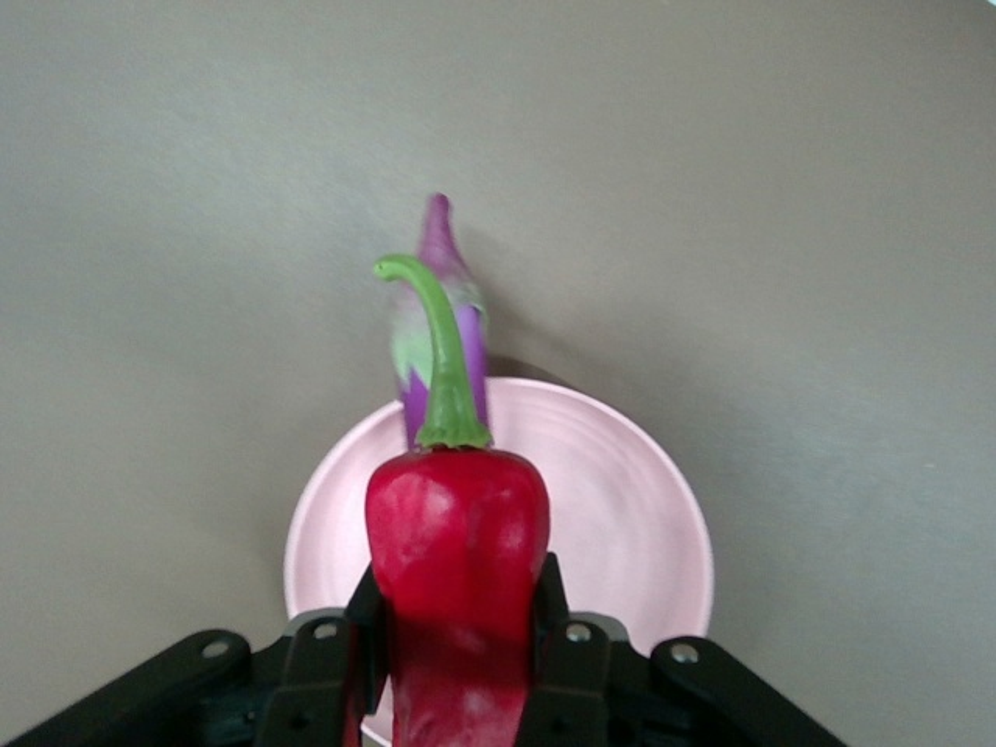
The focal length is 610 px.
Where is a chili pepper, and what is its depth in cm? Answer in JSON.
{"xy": [458, 509], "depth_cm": 12.6}
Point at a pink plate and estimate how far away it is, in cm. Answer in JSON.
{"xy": [631, 537], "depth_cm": 29.2}
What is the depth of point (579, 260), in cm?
28.4
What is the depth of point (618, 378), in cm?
29.1
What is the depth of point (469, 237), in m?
0.283
